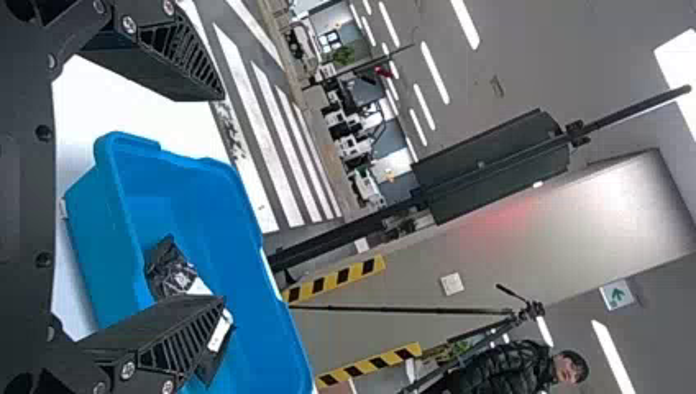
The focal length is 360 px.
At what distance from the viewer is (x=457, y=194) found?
1732mm

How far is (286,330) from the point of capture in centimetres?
47.6

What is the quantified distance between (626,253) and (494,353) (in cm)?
107.0

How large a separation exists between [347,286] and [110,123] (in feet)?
7.345

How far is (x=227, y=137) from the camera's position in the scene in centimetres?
280.9

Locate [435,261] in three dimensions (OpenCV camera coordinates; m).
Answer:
(0.560, 0.454, 2.430)

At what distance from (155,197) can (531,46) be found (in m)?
3.766

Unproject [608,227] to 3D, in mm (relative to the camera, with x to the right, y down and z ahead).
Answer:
(1645, 208, 2285)

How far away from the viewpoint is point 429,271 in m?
2.434

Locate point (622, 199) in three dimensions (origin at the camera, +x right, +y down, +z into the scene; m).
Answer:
(1.735, 0.027, 2.277)

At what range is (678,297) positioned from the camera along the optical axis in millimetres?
2621

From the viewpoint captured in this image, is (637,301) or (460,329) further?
(637,301)

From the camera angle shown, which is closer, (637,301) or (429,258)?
(429,258)

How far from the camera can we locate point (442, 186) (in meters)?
1.698

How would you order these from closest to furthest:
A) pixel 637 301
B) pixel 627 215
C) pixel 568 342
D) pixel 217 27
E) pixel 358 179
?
1. pixel 627 215
2. pixel 637 301
3. pixel 217 27
4. pixel 568 342
5. pixel 358 179

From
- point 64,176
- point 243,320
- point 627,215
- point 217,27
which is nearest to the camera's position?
point 64,176

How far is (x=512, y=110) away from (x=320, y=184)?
3.063 meters

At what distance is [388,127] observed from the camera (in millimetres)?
9528

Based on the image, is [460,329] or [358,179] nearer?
[460,329]

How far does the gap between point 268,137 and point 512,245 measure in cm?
270.1

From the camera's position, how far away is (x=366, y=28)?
9.025 m

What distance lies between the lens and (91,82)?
1.334 ft

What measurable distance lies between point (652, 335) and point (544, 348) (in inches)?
55.83
